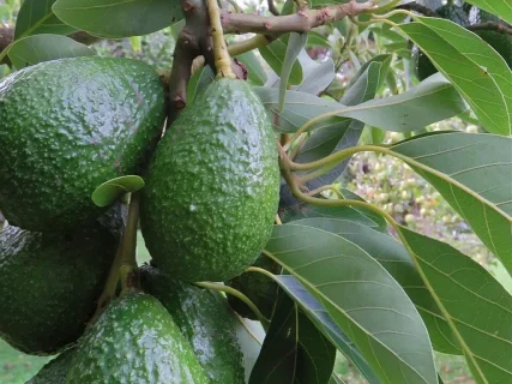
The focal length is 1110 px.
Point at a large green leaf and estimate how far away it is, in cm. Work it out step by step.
Location: (374, 111)
Endpoints: (266, 108), (463, 103)
Size in the image = sqrt((463 - 266)^2 + (108 - 103)^2) = 197 px
True size ≈ 11.4 cm
Depth = focal length * true size / size in the image = 1110 * 11.4 / 197 = 64.2 cm
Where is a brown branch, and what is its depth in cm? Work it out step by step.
Location: (291, 19)
Endpoints: (223, 27), (374, 7)
Size in the image = sqrt((374 - 223)^2 + (27 - 7)^2) = 152 px
True size ≈ 7.7 cm
Depth = focal length * true size / size in the image = 1110 * 7.7 / 152 = 56.2 cm
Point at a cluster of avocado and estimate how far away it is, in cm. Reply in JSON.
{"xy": [148, 334], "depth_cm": 50.3}
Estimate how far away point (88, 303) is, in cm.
56.0
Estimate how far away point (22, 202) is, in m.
0.517
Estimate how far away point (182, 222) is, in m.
0.505
